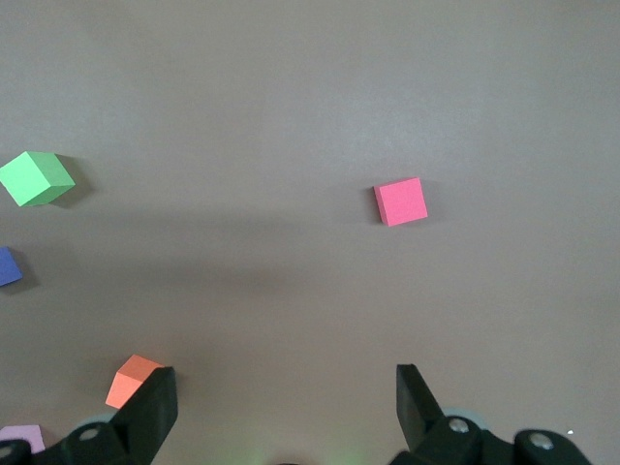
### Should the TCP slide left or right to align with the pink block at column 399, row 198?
Right.

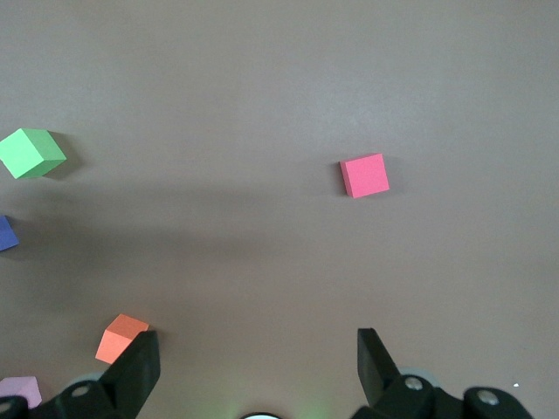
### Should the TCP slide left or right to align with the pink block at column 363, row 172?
Right.

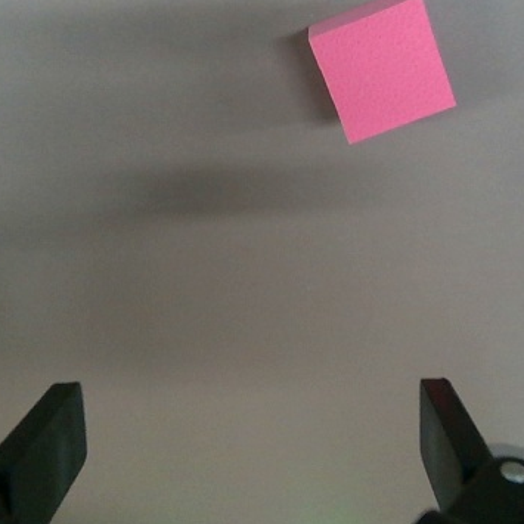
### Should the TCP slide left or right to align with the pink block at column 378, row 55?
Right.

